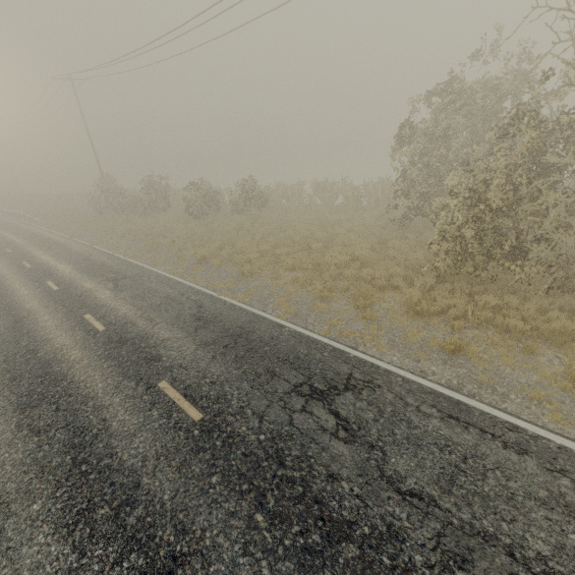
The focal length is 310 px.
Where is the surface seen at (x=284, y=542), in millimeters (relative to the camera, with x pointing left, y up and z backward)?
(35, -3474, -4340)

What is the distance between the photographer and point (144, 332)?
9.83m

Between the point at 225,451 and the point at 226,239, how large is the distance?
14.1 meters

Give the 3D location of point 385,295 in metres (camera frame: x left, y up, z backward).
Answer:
(-3.32, -0.26, -10.53)

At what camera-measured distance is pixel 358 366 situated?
24.1 ft

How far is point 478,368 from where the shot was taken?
23.1 feet

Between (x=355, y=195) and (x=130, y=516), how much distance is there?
19.9m

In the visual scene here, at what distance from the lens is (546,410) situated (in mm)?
5846

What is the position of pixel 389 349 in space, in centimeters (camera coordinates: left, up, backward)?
(-262, -157, -799)

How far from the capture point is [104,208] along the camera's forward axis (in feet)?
103

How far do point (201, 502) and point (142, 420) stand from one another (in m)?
2.47

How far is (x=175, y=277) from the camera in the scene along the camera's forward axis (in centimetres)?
1396

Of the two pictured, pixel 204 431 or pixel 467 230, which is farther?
pixel 467 230

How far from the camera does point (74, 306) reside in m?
12.3

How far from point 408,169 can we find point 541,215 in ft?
25.4

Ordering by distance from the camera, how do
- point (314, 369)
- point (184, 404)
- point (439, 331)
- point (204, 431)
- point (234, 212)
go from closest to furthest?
point (204, 431)
point (184, 404)
point (314, 369)
point (439, 331)
point (234, 212)

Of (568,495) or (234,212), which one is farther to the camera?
(234,212)

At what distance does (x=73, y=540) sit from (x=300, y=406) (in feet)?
13.3

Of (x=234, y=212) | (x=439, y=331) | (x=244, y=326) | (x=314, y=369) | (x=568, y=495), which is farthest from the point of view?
(x=234, y=212)

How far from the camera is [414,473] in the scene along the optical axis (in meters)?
4.92

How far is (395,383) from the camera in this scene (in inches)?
264

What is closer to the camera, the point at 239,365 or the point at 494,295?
the point at 239,365

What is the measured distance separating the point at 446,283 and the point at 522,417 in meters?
5.07
